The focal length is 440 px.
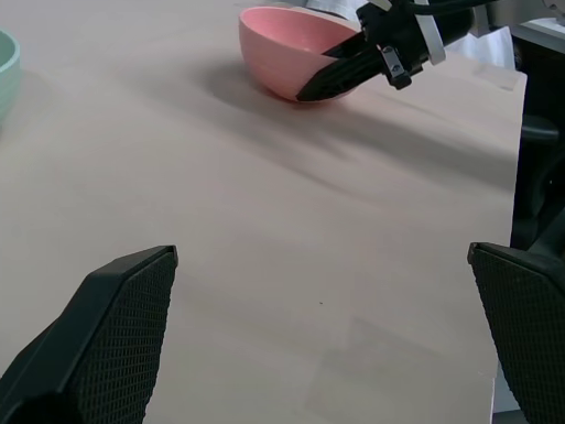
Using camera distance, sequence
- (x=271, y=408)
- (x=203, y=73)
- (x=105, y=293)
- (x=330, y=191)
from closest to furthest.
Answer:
(x=105, y=293) → (x=271, y=408) → (x=330, y=191) → (x=203, y=73)

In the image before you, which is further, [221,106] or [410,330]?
[221,106]

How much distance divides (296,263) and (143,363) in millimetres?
163

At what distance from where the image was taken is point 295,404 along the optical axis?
0.174m

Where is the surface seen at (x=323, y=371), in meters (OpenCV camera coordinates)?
(0.018, 0.070, 0.189)

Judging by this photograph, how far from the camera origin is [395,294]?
0.232 meters

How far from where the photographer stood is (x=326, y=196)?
295 millimetres

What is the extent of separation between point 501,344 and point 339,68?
310 mm

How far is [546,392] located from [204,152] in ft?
0.880

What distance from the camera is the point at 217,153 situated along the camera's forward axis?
311 mm

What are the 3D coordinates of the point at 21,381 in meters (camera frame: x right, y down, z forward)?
(-0.035, 0.023, 0.058)

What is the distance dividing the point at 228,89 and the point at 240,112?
1.75 inches

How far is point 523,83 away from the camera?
0.621 metres

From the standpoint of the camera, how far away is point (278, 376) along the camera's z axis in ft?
0.600

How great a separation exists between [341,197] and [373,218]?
0.089ft

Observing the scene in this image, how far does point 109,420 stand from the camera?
64 millimetres

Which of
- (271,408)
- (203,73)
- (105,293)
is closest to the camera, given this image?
(105,293)

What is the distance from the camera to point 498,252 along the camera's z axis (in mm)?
93

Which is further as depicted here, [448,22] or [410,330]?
[448,22]

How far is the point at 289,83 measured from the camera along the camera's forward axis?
38.4 centimetres

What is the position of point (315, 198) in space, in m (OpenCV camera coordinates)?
(0.022, -0.009, 0.291)
